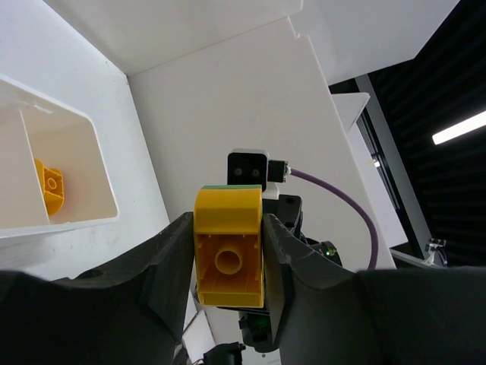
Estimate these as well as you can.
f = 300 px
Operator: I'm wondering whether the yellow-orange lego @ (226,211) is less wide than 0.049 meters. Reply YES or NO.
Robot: YES.
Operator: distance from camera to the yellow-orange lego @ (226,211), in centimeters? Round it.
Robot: 13
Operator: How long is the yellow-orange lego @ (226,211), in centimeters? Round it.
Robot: 6
